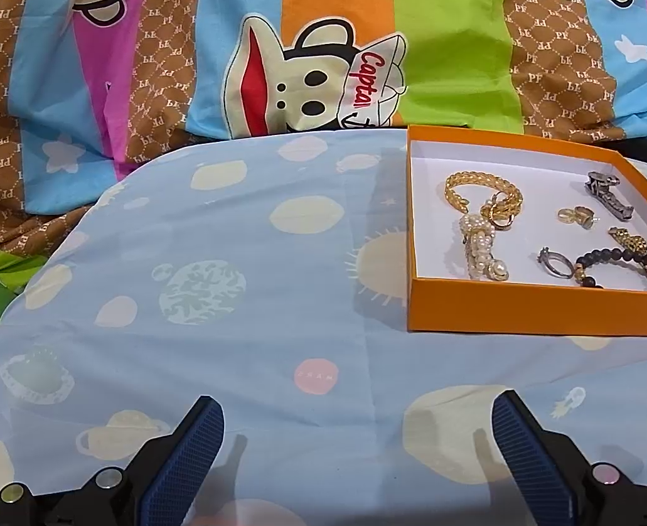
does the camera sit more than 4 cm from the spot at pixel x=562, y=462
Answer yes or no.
Yes
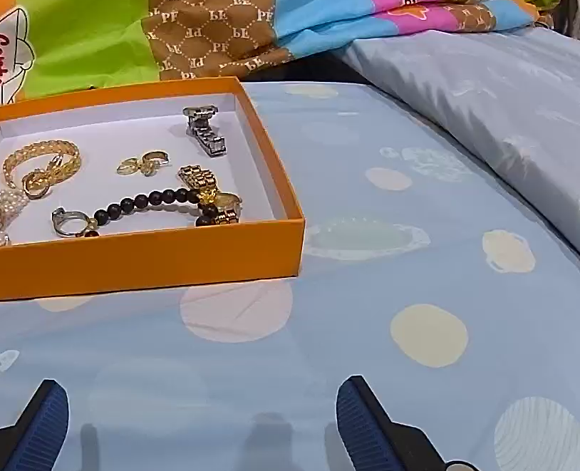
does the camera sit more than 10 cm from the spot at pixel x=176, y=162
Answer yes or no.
Yes
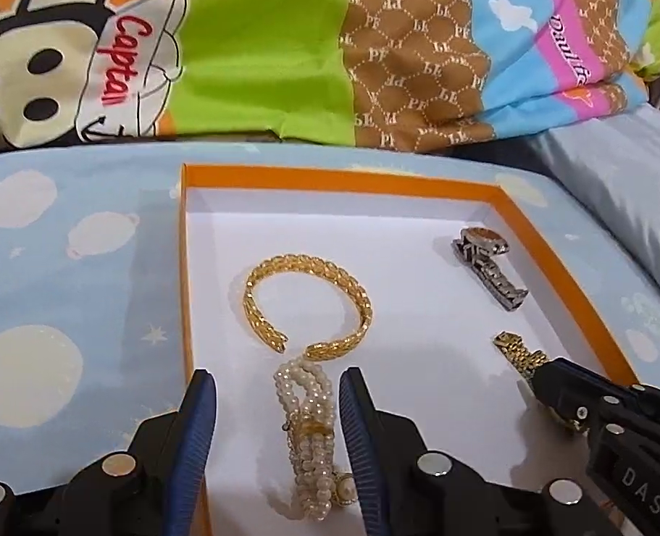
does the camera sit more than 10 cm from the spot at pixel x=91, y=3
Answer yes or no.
Yes
